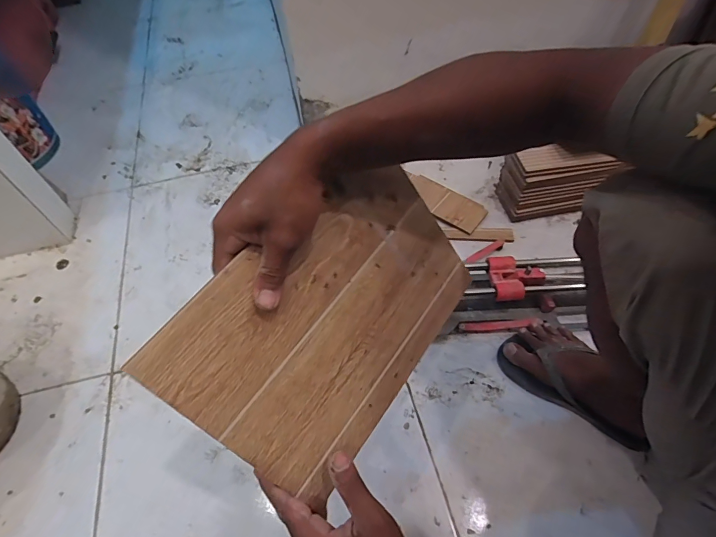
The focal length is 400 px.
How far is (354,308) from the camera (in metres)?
0.401

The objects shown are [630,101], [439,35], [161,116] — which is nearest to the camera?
[630,101]

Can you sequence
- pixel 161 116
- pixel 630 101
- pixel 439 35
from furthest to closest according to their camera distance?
pixel 161 116
pixel 439 35
pixel 630 101

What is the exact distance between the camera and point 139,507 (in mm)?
583

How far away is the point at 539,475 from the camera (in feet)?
1.927

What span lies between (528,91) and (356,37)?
27.03 inches

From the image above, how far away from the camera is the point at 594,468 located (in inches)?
22.97

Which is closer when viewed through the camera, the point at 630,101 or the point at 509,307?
the point at 630,101

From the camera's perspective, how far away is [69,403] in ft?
2.217

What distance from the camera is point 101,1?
164.2cm

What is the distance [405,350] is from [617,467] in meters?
0.409

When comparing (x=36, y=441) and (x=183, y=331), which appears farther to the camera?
(x=36, y=441)

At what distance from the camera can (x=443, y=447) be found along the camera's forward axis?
0.615 metres

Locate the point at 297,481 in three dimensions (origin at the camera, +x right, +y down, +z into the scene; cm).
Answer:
(-5.6, 19.8, 36.8)

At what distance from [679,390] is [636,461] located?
0.312 m

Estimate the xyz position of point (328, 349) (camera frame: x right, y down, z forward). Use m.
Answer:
(-0.029, 0.079, 0.386)

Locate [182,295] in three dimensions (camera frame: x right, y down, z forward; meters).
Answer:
(-0.346, 0.052, 0.782)

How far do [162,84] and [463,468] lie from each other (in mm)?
1350

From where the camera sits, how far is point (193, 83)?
1252mm

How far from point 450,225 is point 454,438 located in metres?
0.431

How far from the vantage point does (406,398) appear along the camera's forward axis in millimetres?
656

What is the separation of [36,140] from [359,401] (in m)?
1.116
